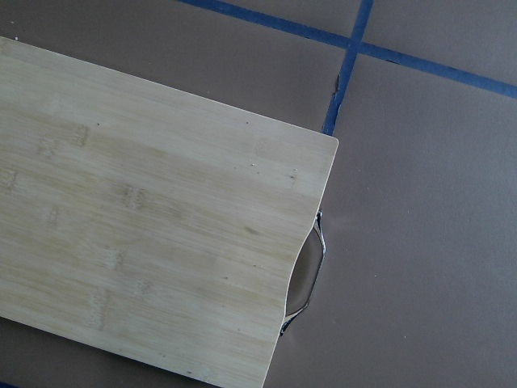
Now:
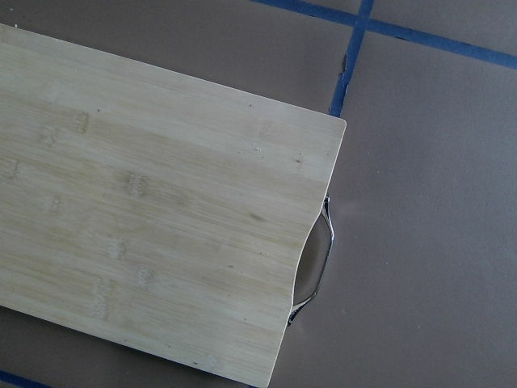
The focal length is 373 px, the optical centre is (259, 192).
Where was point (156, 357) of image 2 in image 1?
[150, 366]
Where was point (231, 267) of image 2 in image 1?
[226, 278]
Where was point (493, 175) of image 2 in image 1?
[476, 193]
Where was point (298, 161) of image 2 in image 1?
[292, 177]
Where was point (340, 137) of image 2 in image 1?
[333, 154]
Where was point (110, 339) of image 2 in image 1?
[105, 348]
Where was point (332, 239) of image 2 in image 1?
[323, 252]
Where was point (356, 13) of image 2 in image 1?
[349, 36]
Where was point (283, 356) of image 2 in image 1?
[275, 365]
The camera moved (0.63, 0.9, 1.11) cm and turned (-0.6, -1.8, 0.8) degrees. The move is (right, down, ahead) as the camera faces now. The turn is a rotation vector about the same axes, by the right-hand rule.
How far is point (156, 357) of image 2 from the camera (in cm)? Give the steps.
In image 1: (150, 366)
Lens distortion: small
With the camera's turn undone = (150, 366) rotated by (0.6, 1.8, -0.8) degrees = (165, 361)
Shift in x = 165 - 156 = 9 px, too small to triangulate
Depth: about 33.7 cm
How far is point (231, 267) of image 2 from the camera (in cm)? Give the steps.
In image 1: (226, 278)
Lens distortion: small
With the camera's turn undone = (226, 278) rotated by (0.6, 1.8, -0.8) degrees = (239, 274)
Shift in x = 239 - 231 = 8 px, too small to triangulate
Depth: about 32.3 cm
